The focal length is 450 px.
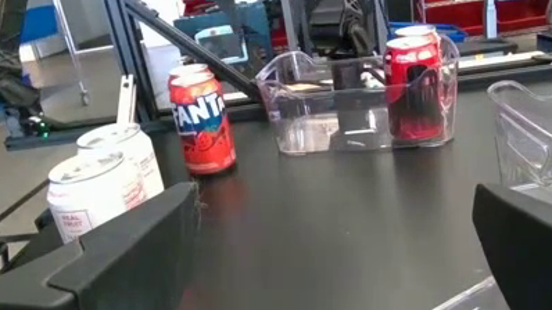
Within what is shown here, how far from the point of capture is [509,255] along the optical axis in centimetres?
9.1

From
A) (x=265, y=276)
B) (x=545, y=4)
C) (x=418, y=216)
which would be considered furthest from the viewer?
(x=545, y=4)

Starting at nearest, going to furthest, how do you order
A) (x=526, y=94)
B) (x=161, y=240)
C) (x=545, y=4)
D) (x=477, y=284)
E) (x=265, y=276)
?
(x=161, y=240), (x=477, y=284), (x=265, y=276), (x=526, y=94), (x=545, y=4)

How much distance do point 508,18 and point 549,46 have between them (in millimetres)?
2621

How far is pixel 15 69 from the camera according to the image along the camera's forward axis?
2.646 feet

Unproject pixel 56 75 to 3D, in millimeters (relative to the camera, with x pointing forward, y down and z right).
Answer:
(3832, -679, -1853)

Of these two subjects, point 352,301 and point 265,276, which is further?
point 265,276

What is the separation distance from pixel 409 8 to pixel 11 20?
3175 mm

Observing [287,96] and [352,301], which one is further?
[287,96]

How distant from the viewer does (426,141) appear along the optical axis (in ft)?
1.789

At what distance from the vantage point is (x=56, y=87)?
12.312 ft

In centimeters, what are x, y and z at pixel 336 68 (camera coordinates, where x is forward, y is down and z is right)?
(66.4, -13.0, 9.1)

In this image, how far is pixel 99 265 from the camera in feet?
0.220

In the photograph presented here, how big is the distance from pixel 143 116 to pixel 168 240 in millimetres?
742

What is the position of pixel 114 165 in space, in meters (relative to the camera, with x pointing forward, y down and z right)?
(0.337, 0.007, -0.118)

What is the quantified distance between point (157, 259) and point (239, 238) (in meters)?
0.362

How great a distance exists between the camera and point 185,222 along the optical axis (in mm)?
97

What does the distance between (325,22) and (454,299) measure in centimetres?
47.6

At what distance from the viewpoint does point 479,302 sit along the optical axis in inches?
12.26

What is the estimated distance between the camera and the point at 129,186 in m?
0.342

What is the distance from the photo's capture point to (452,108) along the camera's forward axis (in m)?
0.539

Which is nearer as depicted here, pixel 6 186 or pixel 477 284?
pixel 477 284

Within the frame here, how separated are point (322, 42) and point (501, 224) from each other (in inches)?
24.83
